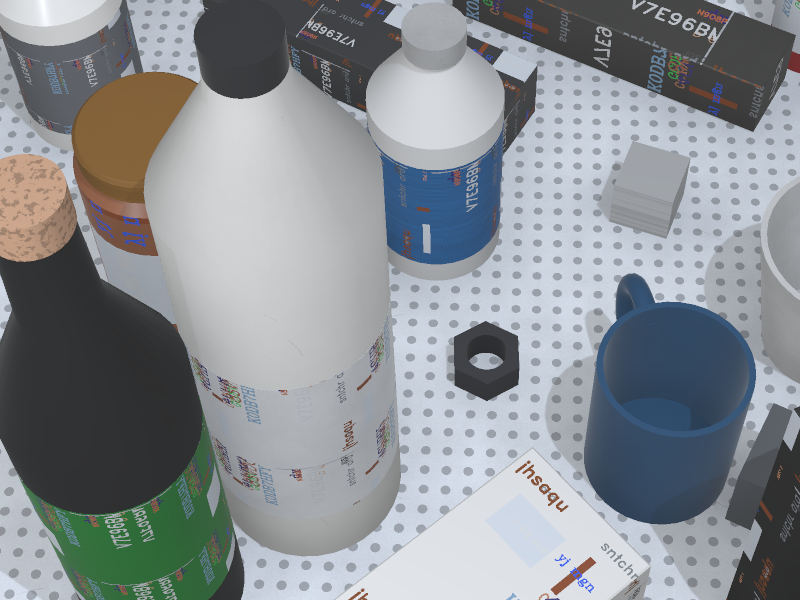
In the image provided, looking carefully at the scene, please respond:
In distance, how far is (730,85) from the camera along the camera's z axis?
0.873 m

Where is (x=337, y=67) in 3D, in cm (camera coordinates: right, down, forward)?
(-3.5, -12.9, 88.8)

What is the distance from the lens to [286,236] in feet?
1.830

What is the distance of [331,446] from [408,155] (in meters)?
0.159

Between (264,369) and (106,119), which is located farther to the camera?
(106,119)

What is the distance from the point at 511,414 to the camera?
797 millimetres

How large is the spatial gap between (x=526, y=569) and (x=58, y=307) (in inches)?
9.71

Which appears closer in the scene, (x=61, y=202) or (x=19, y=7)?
(x=61, y=202)

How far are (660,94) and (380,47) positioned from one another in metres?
0.162

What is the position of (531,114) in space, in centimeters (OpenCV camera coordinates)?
(7.4, -10.4, 90.1)

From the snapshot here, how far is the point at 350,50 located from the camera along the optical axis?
88.0cm

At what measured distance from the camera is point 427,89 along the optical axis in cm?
74.1

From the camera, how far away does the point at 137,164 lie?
27.55 inches

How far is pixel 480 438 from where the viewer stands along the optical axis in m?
0.790

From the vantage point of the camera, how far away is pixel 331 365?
2.048 feet

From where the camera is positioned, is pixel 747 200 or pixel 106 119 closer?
pixel 106 119

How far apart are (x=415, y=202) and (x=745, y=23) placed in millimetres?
233
